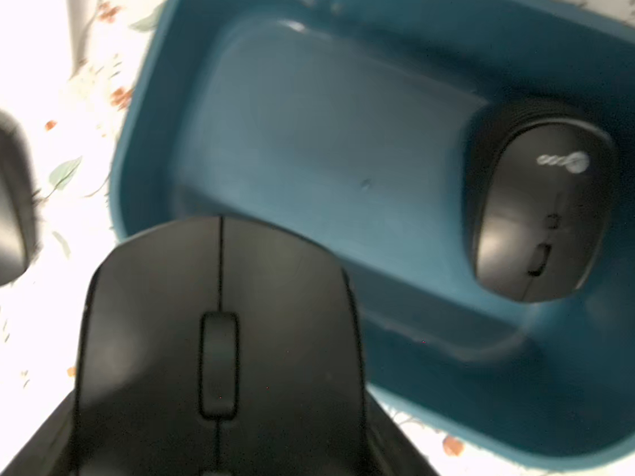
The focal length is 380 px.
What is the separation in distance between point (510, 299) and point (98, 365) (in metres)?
0.21

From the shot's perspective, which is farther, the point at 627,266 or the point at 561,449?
the point at 627,266

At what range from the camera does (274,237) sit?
8.1cm

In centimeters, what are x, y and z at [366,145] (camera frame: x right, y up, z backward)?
(2.5, 5.0, -22.5)

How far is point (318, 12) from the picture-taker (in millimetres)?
198

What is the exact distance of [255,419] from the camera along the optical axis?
7.4cm

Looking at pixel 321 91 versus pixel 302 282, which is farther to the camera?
pixel 321 91

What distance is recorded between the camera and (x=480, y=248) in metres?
0.22

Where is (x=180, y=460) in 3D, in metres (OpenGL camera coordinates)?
(-0.025, -0.038, -0.070)

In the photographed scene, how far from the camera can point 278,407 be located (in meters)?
0.08

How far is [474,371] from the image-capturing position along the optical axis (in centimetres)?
24.0

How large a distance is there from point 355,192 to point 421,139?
1.75 inches

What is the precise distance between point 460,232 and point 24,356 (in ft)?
0.91

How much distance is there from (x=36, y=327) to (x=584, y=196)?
0.31 metres

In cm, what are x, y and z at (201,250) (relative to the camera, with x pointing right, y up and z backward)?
(-2.4, -0.2, -7.6)

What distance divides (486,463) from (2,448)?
11.73 inches

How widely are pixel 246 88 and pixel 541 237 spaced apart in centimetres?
16.3

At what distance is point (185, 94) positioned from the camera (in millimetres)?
191

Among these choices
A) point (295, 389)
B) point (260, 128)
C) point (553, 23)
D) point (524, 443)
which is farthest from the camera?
point (260, 128)

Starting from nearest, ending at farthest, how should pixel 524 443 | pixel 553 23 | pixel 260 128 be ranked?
pixel 553 23
pixel 524 443
pixel 260 128

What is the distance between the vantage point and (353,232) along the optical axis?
0.757 ft

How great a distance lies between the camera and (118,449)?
0.224 feet

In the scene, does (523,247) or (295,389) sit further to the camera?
(523,247)
